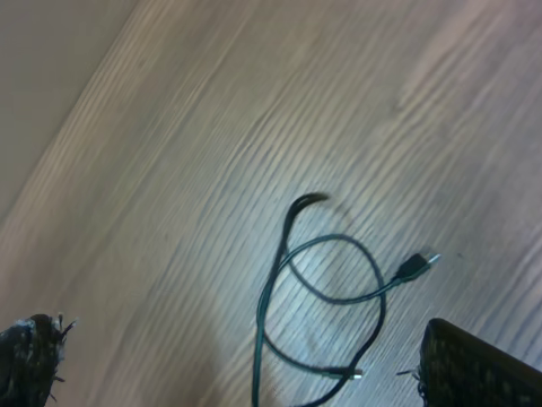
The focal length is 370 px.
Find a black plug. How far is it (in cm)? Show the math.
Position in the image: (420, 261)
Endpoints: (393, 280), (435, 253)
Span in the image = √((435 - 393)² + (280 - 253)²) = 50 px
Physical span ≈ 4.5 cm
Depth = focal length × physical span / span in the image = 370 × 4.5 / 50 = 33.3 cm
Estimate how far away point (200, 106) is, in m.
0.440
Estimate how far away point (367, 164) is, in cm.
36.7
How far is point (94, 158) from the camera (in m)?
0.479
